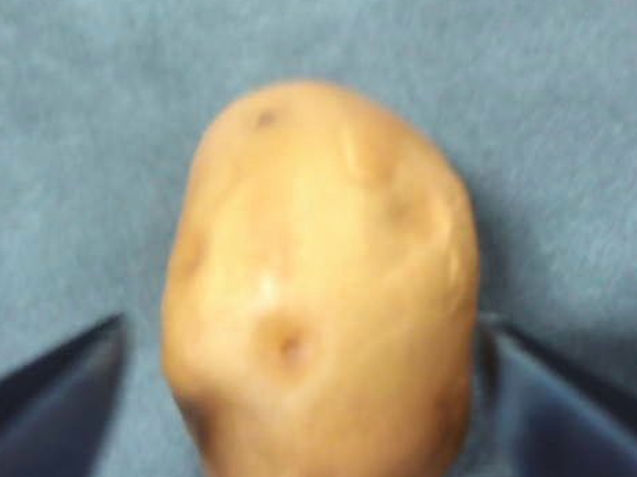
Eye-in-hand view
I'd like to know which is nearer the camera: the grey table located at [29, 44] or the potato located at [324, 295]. the potato
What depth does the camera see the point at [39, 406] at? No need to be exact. 9 centimeters
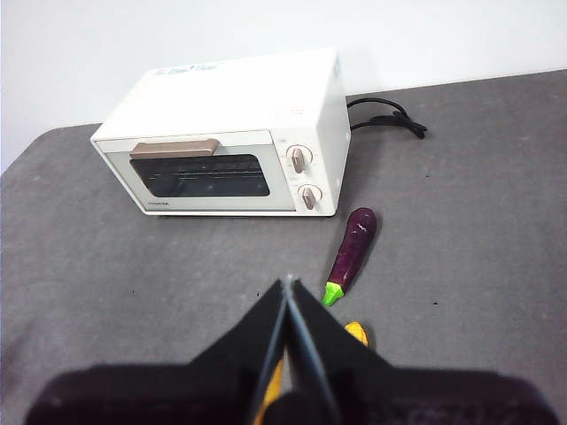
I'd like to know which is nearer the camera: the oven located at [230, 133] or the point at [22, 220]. the oven located at [230, 133]
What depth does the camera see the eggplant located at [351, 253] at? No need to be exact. 57 centimeters
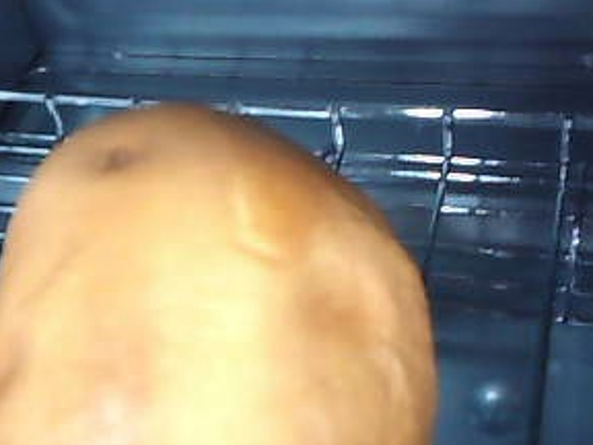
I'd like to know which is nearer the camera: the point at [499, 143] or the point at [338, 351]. the point at [338, 351]
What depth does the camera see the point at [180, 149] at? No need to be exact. 10 centimeters
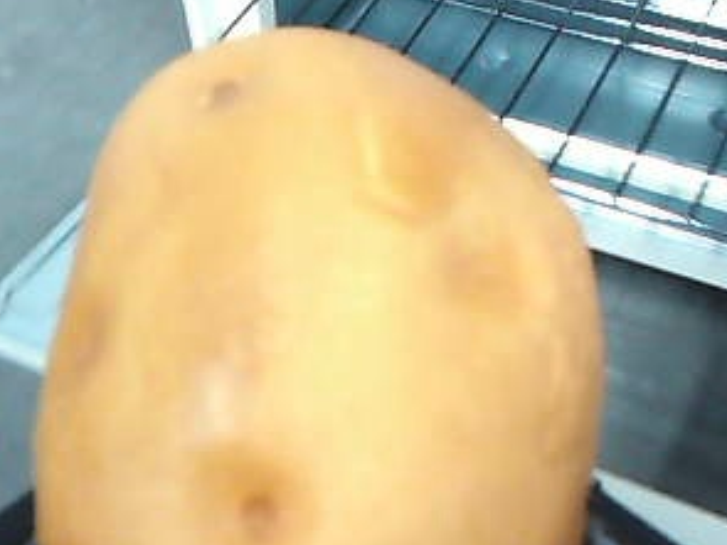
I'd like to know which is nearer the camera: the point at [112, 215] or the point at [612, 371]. the point at [112, 215]
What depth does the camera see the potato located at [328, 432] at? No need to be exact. 9 centimeters
